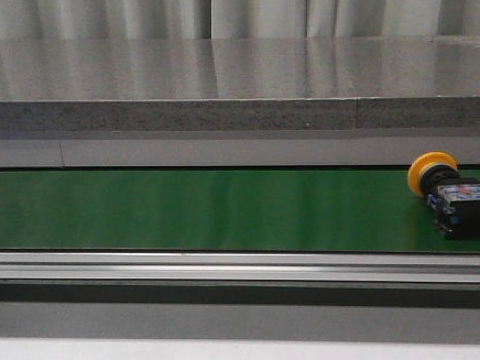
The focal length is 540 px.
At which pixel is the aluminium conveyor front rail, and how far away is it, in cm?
(96, 268), 36.9 cm
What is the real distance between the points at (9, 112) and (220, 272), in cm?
44.8
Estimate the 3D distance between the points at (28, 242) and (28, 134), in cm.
37.9
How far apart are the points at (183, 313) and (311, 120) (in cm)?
33.0
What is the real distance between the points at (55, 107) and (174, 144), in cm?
14.9
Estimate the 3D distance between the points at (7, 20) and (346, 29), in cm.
77.8
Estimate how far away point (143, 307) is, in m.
0.417
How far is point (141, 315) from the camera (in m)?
0.408
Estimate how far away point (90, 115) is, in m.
0.661
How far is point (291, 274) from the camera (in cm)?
36.6
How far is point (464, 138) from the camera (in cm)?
67.2
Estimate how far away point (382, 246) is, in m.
0.354
